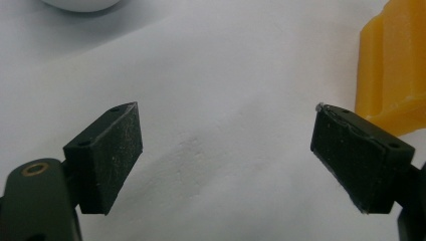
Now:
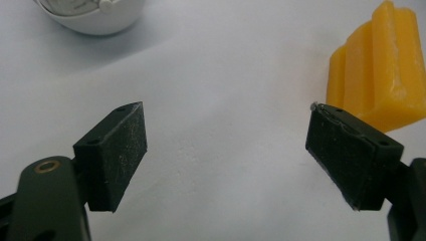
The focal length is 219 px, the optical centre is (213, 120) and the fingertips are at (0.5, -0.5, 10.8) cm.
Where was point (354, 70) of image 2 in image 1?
[398, 42]
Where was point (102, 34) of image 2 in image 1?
[90, 11]
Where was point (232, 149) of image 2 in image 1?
[244, 142]
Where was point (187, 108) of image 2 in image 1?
[190, 96]
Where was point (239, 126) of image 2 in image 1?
[252, 114]
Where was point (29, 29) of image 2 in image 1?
[8, 8]
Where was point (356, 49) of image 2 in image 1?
[398, 16]
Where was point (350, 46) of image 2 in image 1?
[389, 14]
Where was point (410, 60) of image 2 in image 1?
out of view
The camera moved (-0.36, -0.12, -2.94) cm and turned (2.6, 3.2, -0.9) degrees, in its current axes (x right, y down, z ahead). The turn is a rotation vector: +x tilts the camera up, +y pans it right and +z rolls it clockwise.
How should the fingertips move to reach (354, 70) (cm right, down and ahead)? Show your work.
Match in image 1: (398, 42)
Lens distortion: small
Without the rotation = (398, 42) rotated by (-2.6, -3.2, 0.9) degrees = (377, 59)
Disparity in x = 377 - 354 = 23 px
Pixels from centre = 377 - 213 = 164 px
Depth = (focal length · move right - pixels from centre · move ahead) / disparity = (219 · (-0.36) - 164 · (-2.94)) / 23 = (-78.84 - (-482.16)) / 23 = 403.32 / 23 = 17.5 cm
Right of the camera ≈ 11.5 cm
Down from the camera ≈ -4.1 cm
Offset = (right, down, depth) - fingertips = (11.5, -4.1, 17.5) - (0.5, -0.5, 10.8) = (11.0, -3.6, 6.7) cm
Between the fingers? no
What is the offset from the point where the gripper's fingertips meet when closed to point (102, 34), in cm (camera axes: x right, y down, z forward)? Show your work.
Match in image 1: (90, 11)
Lens distortion: small
Without the rotation = (90, 11) rotated by (-2.6, -3.2, 0.9) degrees = (78, 18)
Disparity in x = 78 - 102 = -24 px
Pixels from centre = 78 - 213 = -135 px
Depth = (focal length · move right - pixels from centre · move ahead) / disparity = (219 · (-0.36) - (-135) · (-2.94)) / (-24) = (-78.84 - 396.9) / (-24) = -475.74 / (-24) = 19.8 cm
Right of the camera = (x - centre x) · depth / focal length = (102 - 213) · 19.8 / 219 = -10.0 cm
Down from the camera = (y - centre y) · depth / focal length = (34 - 120) · 19.8 / 219 = -7.8 cm
Offset = (right, down, depth) - fingertips = (-10.0, -7.8, 19.8) - (0.5, -0.5, 10.8) = (-10.5, -7.3, 9.0) cm
Between the fingers? no
